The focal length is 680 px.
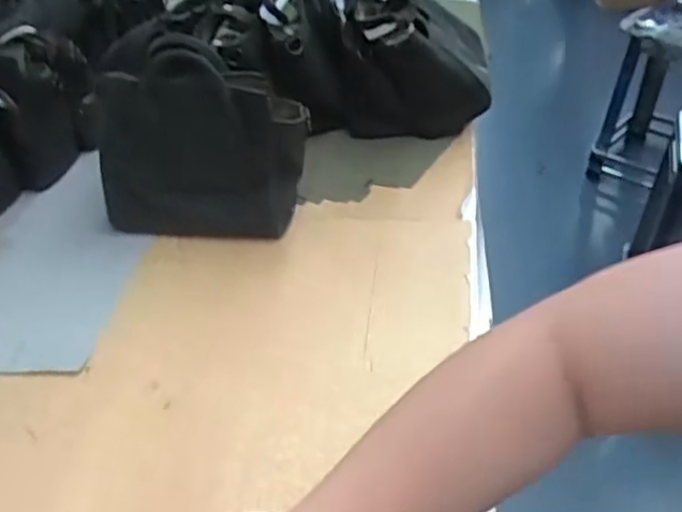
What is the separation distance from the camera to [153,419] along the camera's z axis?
68.5 cm

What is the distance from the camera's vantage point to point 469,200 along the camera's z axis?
93.3 centimetres

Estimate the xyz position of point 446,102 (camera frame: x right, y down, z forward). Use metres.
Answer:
(0.160, -0.233, 1.036)

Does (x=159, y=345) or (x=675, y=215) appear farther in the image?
(x=675, y=215)

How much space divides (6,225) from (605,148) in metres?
2.092

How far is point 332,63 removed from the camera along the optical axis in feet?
3.365

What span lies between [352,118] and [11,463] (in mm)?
700

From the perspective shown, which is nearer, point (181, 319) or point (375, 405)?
point (375, 405)

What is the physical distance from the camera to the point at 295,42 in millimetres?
960

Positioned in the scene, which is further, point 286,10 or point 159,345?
point 286,10

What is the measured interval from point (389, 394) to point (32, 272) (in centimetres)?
47.6

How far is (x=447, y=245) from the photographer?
868 millimetres

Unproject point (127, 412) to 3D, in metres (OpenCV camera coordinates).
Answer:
(-0.216, 0.158, 0.691)

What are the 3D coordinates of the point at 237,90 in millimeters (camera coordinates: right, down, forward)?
(-121, -193, 801)

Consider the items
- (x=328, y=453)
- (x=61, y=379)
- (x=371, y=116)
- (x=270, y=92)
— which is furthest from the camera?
(x=371, y=116)

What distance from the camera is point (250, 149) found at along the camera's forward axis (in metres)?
0.828

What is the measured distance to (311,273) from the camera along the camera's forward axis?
819mm

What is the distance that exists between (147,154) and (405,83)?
391 millimetres

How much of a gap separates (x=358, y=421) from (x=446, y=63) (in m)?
0.562

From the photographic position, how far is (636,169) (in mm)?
2203

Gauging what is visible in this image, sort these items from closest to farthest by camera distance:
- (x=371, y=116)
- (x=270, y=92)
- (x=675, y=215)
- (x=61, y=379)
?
(x=61, y=379), (x=270, y=92), (x=371, y=116), (x=675, y=215)

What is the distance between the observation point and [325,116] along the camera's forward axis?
111.2cm

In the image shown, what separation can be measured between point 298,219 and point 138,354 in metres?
0.294
